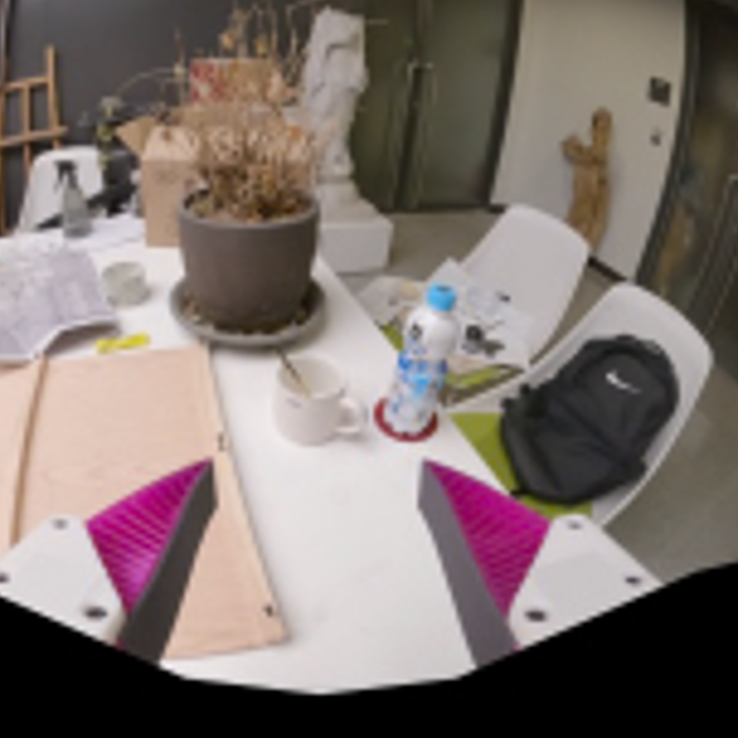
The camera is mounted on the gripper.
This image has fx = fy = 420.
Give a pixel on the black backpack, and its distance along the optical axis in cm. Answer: (589, 415), 85.1 cm
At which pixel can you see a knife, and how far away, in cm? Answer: No knife visible.
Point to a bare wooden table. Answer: No bare wooden table in view.
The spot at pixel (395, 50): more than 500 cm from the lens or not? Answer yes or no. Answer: No.
